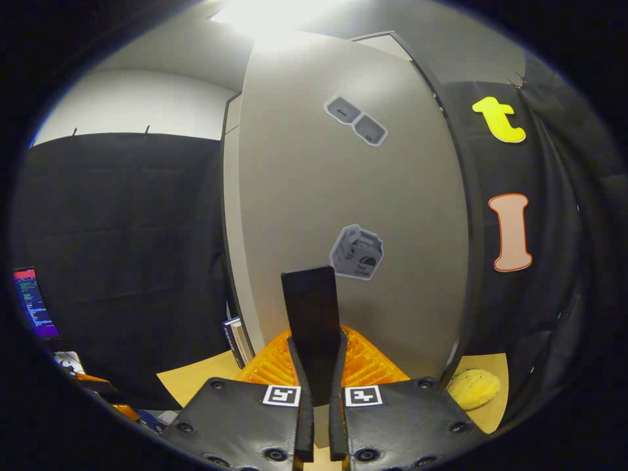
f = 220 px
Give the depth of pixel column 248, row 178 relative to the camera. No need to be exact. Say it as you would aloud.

One hundred thirty-three millimetres

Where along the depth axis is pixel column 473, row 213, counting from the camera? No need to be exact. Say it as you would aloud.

One hundred eighty-six millimetres

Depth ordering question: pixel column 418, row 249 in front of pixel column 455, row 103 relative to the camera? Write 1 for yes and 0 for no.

1

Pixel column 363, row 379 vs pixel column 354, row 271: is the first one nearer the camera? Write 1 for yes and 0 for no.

1

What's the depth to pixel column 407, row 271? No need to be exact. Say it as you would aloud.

One hundred seventy-one millimetres

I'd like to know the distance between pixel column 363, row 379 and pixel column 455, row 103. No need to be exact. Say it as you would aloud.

Nine hundred ninety-three millimetres

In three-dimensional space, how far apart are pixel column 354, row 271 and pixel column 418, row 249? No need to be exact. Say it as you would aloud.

Seventy-two millimetres

